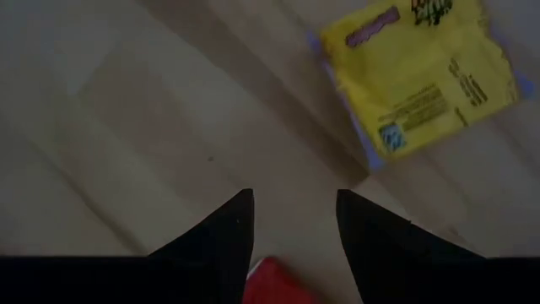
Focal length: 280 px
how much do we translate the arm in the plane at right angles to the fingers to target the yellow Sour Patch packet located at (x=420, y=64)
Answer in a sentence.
Jog 0.055 meters right and 0.050 meters up.
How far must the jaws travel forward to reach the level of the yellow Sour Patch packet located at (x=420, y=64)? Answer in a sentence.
That'd be 0.031 meters.
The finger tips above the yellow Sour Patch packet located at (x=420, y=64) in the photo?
No.
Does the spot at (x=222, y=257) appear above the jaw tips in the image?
No.
